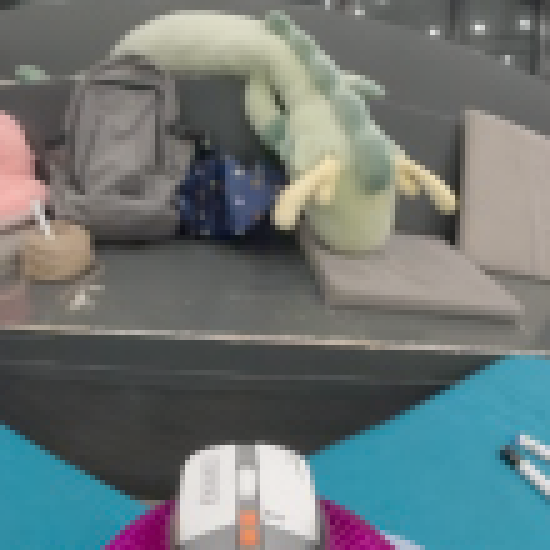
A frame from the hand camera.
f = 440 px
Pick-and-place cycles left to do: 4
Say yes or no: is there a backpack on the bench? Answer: Yes, there's a backpack.
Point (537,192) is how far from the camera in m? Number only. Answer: 1.160
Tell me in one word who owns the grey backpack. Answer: Unknown
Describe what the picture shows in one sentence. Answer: A long pale green plush toy with yellow horns lies draped over a dark bench beside a grey backpack and flat grey cushions, with blue surfaces in front and a white and grey gripper at the bottom edge.
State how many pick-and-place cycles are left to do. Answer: There are 4 pick-and-place cycles left to do.
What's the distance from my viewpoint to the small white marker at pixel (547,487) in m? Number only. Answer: 0.371
